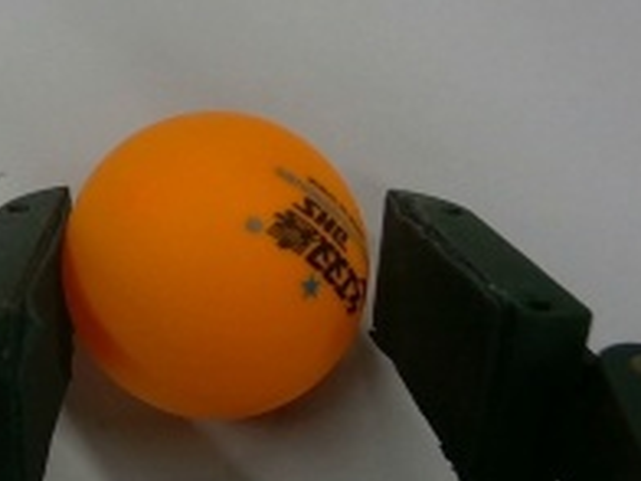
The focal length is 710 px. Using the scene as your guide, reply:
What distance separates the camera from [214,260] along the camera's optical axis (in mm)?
67

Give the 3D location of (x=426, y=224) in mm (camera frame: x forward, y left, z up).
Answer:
(89, -12, 2)

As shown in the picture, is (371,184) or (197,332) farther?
(371,184)

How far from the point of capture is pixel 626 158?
5.64 inches

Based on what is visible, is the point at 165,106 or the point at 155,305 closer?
the point at 155,305

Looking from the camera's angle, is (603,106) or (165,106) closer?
(165,106)

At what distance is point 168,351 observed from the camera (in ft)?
0.223

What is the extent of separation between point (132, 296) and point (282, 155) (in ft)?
0.072

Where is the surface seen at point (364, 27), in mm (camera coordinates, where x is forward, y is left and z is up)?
(135, -8, 40)

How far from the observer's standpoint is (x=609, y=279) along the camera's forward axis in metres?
0.135

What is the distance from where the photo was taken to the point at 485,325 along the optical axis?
7.4 cm

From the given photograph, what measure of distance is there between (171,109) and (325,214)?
5.6 cm

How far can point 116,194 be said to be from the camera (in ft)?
0.237

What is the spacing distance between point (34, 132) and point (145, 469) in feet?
0.186

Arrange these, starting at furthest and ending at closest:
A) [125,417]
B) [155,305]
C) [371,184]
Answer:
1. [371,184]
2. [125,417]
3. [155,305]

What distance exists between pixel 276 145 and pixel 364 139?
0.054 metres

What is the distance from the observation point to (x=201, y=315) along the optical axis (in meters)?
0.067

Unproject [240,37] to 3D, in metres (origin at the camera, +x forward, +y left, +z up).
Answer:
(0.127, 0.014, 0.037)

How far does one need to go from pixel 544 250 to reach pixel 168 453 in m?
0.073

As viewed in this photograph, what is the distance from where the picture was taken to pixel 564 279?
133 mm

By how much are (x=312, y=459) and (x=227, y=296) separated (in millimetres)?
53

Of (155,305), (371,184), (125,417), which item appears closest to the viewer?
(155,305)

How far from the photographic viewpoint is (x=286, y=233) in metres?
0.070
